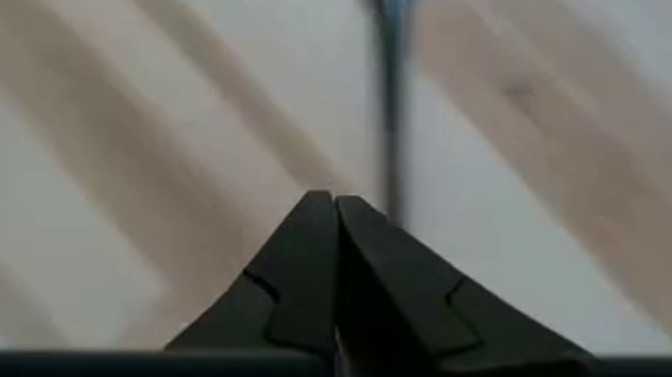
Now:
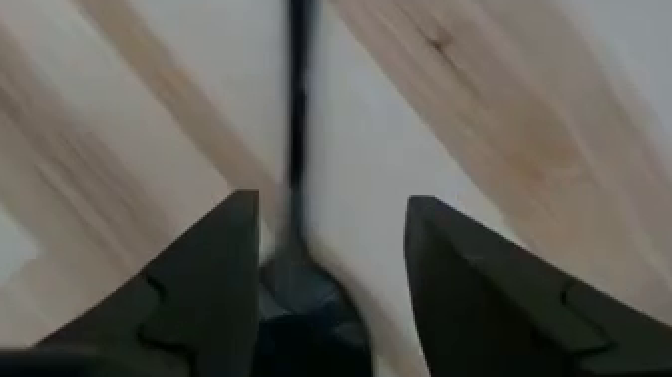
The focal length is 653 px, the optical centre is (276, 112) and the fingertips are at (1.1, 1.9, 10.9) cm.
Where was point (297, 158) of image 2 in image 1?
[394, 200]
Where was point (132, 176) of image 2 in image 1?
[249, 221]
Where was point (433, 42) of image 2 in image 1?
[508, 91]
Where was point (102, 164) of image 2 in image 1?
[223, 211]
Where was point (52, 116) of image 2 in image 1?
[182, 170]
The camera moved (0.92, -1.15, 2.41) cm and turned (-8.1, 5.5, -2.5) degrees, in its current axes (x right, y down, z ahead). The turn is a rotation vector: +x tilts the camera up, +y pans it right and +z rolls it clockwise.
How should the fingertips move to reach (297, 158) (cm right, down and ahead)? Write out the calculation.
Match in image 1: (394, 200)
Lens distortion: small
With the camera's turn undone = (394, 200) rotated by (8.1, -5.5, 2.5) degrees = (327, 110)
Shift in y = 110 - 158 = -48 px
Pixels from centre = 110 - 112 = -2 px
Depth = (focal length * move down - pixels from centre * move ahead) / shift = (653 * (-1.15) - (-2) * 2.41) / (-48) = (-750.95 - (-4.82)) / (-48) = -746.13 / (-48) = 15.5 cm
Right of the camera = (x - centre x) * depth / focal length = (297 - 276) * 15.5 / 653 = 0.5 cm
Down from the camera = (y - centre y) * depth / focal length = (158 - 112) * 15.5 / 653 = 1.1 cm
Offset = (right, down, depth) - fingertips = (0.5, 1.1, 15.5) - (1.1, 1.9, 10.9) = (-0.6, -0.8, 4.6) cm
Between the fingers? no
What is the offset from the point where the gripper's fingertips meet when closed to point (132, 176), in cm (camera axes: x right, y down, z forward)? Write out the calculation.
Match in image 1: (249, 221)
Lens distortion: small
With the camera's turn undone = (249, 221) rotated by (8.1, -5.5, 2.5) degrees = (184, 126)
Shift in x = 184 - 132 = 52 px
Pixels from centre = 184 - 276 = -92 px
Depth = (focal length * move right - pixels from centre * move ahead) / shift = (653 * 0.92 - (-92) * 2.41) / 52 = (600.76 - (-221.72)) / 52 = 822.48 / 52 = 15.8 cm
Right of the camera = (x - centre x) * depth / focal length = (132 - 276) * 15.8 / 653 = -3.5 cm
Down from the camera = (y - centre y) * depth / focal length = (176 - 112) * 15.8 / 653 = 1.5 cm
Offset = (right, down, depth) - fingertips = (-3.5, 1.5, 15.8) - (1.1, 1.9, 10.9) = (-4.6, -0.4, 4.9) cm
Between the fingers? no
